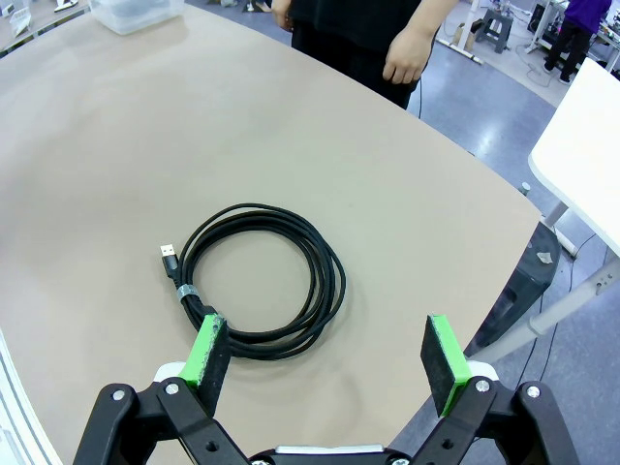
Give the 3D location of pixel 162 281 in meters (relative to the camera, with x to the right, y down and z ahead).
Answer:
(-0.142, 0.037, 0.313)

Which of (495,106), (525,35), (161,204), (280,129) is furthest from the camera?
(525,35)

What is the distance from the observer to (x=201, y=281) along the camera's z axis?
0.317m

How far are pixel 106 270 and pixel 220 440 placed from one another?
0.304m

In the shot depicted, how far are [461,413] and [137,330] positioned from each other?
28.7 centimetres

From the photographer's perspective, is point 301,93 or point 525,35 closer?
point 301,93

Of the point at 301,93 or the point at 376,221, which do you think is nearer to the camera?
the point at 376,221

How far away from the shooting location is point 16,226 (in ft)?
1.070

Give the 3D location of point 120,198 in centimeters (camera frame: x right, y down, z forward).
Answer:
(-22.0, -5.1, 36.1)

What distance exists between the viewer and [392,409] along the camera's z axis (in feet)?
0.881

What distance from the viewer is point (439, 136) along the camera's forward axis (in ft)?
1.531

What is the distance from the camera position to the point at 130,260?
1.054ft

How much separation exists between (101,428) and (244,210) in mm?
306

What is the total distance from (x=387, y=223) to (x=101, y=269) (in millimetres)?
306

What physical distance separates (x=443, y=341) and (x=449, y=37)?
3.473 metres

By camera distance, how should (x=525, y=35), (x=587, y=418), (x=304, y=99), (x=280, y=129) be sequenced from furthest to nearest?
1. (x=525, y=35)
2. (x=587, y=418)
3. (x=304, y=99)
4. (x=280, y=129)

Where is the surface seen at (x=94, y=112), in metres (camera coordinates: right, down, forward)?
(-0.337, -0.202, 0.446)

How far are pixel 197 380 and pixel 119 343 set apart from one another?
234 millimetres

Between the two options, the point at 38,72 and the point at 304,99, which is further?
the point at 38,72

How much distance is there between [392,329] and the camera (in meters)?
0.309

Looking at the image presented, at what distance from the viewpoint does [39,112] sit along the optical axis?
0.447m

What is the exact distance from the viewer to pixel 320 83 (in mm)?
511

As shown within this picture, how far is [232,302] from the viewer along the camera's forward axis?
31.0 centimetres
